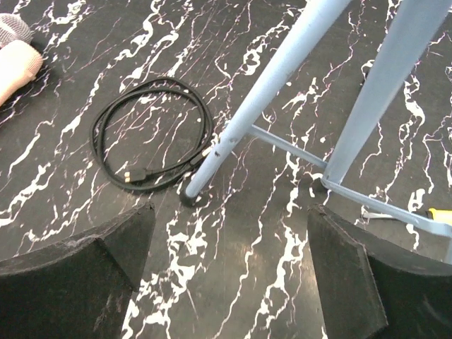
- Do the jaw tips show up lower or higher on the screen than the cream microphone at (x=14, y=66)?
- lower
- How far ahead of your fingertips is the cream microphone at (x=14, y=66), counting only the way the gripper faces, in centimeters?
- 28.4 centimeters
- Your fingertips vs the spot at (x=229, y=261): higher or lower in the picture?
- higher
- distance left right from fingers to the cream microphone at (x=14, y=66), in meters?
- left by 0.292 meters
